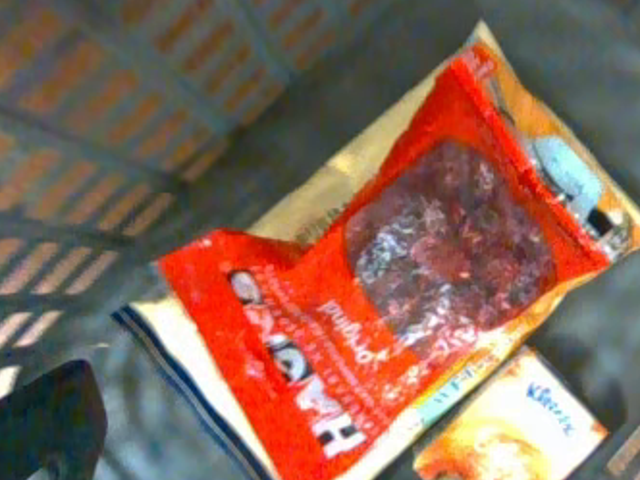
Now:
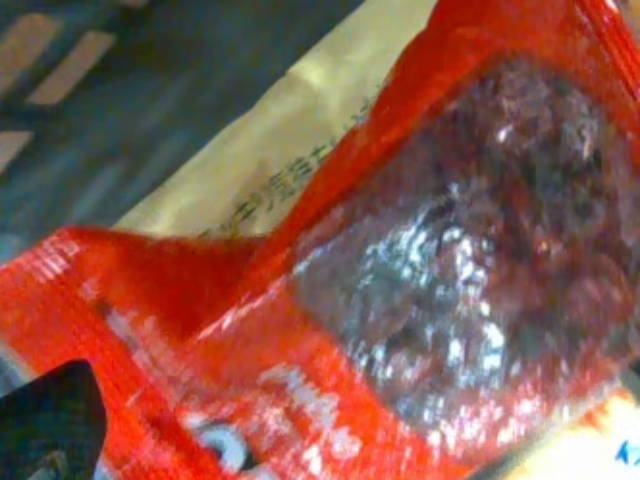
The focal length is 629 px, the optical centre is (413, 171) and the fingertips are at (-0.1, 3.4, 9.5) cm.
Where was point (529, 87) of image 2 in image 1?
[458, 155]
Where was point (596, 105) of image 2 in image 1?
[493, 167]
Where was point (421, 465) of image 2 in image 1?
[409, 371]
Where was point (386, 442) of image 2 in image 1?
[389, 354]
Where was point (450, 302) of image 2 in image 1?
[423, 267]
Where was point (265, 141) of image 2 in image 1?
[314, 201]
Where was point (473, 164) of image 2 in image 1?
[430, 192]
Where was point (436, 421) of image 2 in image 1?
[418, 340]
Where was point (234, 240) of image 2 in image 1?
[300, 245]
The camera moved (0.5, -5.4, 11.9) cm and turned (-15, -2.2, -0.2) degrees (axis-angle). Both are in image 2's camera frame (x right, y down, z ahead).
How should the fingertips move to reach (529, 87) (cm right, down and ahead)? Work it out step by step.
Match in image 1: (458, 155)
Lens distortion: small
Corrected for the turn = (458, 155) rotated by (15, 2.2, 0.2) degrees = (485, -15)
Parallax in y = -15 - 87 = -102 px
Pixels from centre = -15 - 171 = -186 px
Depth = (focal length × move down - pixels from centre × move ahead) / parallax = (629 × (-5.4) - (-186) × 11.9) / (-102) = (-3396.6 - (-2213.4)) / (-102) = -1183.2 / (-102) = 11.6 cm
Right of the camera = (x - centre x) × depth / focal length = (529 - 413) × 11.6 / 629 = 2.1 cm
Down from the camera = (y - centre y) × depth / focal length = (87 - 171) × 11.6 / 629 = -1.5 cm
From the fingertips = (right, down, depth) - fingertips = (2.1, -1.5, 11.6) - (-0.1, 3.4, 9.5) = (2.2, -4.9, 2.1) cm
Between the fingers? no
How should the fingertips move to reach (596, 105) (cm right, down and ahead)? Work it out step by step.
Match in image 1: (493, 167)
Lens distortion: small
Corrected for the turn = (493, 167) rotated by (15, 2.2, 0.2) degrees = (522, -2)
Parallax in y = -2 - 105 = -107 px
Pixels from centre = -2 - 171 = -173 px
Depth = (focal length × move down - pixels from centre × move ahead) / parallax = (629 × (-5.4) - (-173) × 11.9) / (-107) = (-3396.6 - (-2058.7)) / (-107) = -1337.9 / (-107) = 12.5 cm
Right of the camera = (x - centre x) × depth / focal length = (596 - 413) × 12.5 / 629 = 3.6 cm
Down from the camera = (y - centre y) × depth / focal length = (105 - 171) × 12.5 / 629 = -1.3 cm
From the fingertips = (right, down, depth) - fingertips = (3.6, -1.3, 12.5) - (-0.1, 3.4, 9.5) = (3.7, -4.7, 3.0) cm
Between the fingers? no
